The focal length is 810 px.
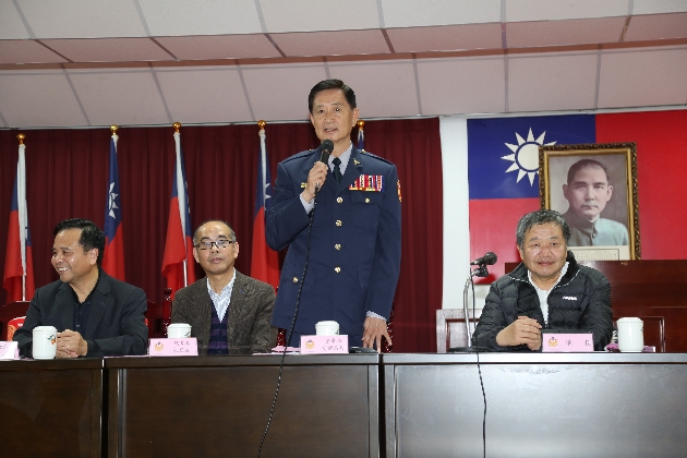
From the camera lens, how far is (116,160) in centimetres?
544

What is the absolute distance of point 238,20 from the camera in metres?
4.19

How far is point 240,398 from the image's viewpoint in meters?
2.04

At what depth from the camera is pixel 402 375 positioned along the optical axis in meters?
2.01

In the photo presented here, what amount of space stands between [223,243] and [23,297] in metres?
2.34

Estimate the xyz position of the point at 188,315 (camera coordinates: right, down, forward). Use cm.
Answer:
(-65, 36, 342)

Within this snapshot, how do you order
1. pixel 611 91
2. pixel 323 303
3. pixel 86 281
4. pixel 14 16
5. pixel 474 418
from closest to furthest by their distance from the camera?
1. pixel 474 418
2. pixel 323 303
3. pixel 86 281
4. pixel 14 16
5. pixel 611 91

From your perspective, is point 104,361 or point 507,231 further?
point 507,231

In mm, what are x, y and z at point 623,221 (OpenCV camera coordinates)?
(1732, -44, 5047)

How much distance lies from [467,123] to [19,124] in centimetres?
307

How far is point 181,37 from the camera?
4.27 meters

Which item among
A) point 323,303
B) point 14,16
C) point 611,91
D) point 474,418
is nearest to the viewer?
point 474,418

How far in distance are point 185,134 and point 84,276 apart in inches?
105

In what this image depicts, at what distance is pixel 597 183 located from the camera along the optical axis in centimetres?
511

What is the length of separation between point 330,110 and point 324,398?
98 centimetres

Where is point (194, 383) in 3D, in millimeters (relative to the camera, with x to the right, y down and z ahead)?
(-376, 389, 2057)

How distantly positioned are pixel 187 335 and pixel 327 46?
2.52m

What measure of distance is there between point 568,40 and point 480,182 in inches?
48.1

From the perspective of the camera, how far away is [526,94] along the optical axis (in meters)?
5.16

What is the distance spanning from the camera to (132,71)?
5.32 meters

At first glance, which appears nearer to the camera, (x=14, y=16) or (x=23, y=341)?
(x=23, y=341)

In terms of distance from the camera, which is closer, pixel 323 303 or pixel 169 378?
pixel 169 378

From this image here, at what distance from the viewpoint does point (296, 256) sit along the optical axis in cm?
254
